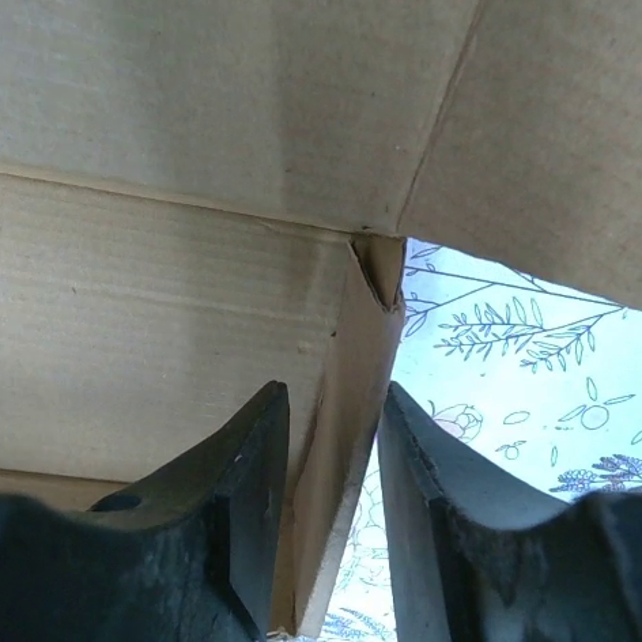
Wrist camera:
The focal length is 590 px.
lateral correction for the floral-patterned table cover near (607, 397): right
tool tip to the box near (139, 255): 6.1 cm
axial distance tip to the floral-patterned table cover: 1.8 cm
